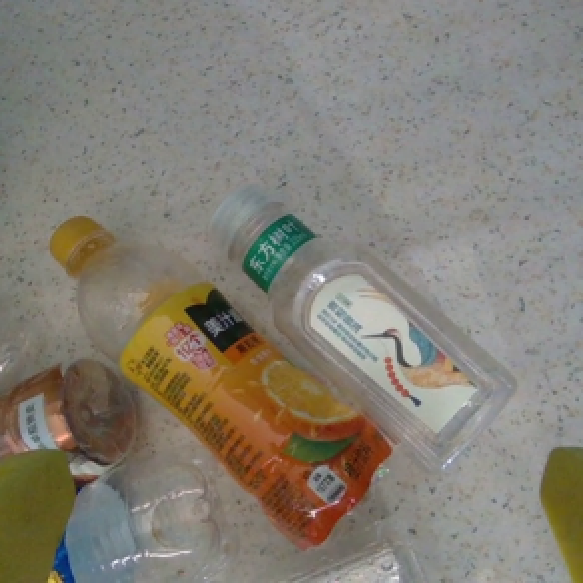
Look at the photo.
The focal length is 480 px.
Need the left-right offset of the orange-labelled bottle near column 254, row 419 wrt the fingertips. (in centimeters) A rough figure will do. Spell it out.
two centimetres left
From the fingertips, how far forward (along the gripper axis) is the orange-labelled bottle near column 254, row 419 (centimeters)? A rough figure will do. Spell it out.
nine centimetres
